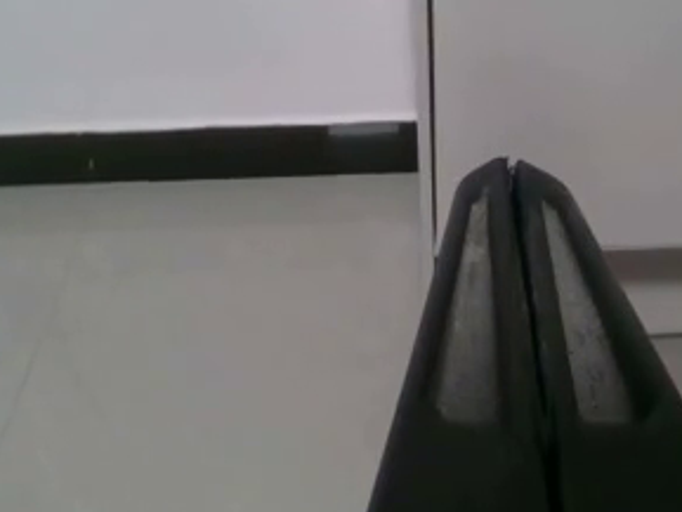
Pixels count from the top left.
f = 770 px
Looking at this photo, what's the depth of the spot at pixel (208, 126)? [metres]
0.709 metres.
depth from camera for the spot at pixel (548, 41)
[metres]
0.399 metres.
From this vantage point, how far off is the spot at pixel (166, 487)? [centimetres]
54.7 centimetres.
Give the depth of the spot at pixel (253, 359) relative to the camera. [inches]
24.0 inches.
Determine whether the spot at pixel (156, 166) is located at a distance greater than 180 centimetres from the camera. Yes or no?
No.
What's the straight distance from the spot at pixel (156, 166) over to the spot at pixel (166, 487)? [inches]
12.1 inches.
